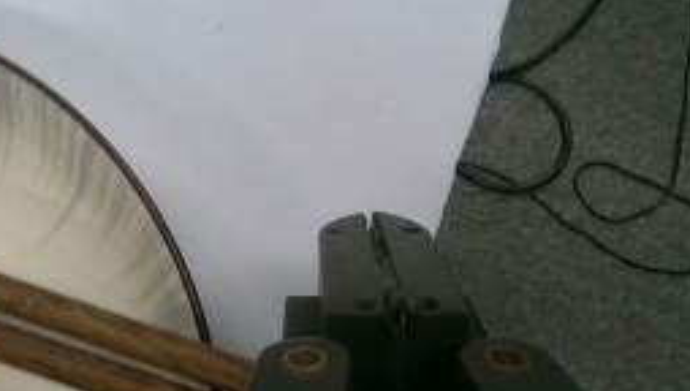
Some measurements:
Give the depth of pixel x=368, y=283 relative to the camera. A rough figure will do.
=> 3 inches
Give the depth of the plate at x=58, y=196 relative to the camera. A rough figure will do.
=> 5 inches
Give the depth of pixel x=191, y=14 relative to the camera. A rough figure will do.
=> 6 inches
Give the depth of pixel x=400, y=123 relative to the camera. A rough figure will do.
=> 6 inches
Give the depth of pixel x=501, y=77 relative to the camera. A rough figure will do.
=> 34 inches
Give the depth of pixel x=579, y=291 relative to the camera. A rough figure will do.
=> 32 inches
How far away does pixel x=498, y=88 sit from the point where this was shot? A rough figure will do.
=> 34 inches
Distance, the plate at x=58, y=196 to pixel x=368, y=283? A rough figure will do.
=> 3 inches
